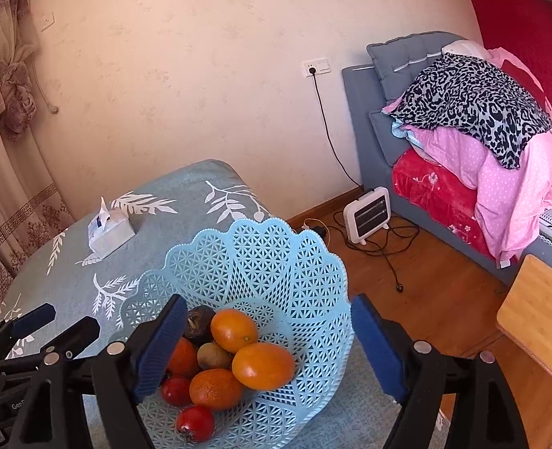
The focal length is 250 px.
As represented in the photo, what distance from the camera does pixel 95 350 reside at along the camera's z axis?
0.722 ft

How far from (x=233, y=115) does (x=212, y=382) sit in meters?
1.223

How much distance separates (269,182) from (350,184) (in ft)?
1.916

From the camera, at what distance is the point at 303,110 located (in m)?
1.282

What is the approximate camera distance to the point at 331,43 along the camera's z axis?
3.775 ft

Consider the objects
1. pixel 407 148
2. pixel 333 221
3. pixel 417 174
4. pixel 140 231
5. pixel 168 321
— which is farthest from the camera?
pixel 333 221

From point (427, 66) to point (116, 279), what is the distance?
5.935 ft

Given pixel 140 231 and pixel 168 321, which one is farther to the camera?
pixel 140 231

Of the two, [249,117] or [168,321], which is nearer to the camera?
[168,321]

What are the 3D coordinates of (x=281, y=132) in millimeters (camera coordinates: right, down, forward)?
(32, -502, 1289)

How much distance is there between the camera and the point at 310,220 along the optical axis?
5.212 feet

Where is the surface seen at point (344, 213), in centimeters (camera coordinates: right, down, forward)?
(35.2, -5.8, 123.6)

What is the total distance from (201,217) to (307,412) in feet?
1.141

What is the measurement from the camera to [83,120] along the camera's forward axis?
2.800 feet

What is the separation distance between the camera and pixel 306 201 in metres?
1.541

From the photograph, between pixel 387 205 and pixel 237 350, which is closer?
pixel 237 350

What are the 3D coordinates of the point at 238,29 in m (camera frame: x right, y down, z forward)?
(-0.178, -0.986, 0.959)

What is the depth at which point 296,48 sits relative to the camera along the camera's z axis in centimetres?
110.7

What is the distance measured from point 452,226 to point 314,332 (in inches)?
44.91

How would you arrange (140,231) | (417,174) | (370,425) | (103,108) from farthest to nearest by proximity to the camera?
(417,174), (103,108), (140,231), (370,425)

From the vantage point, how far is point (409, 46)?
1.057 meters

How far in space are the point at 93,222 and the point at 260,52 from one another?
1.123 m

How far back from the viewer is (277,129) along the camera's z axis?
4.186 ft
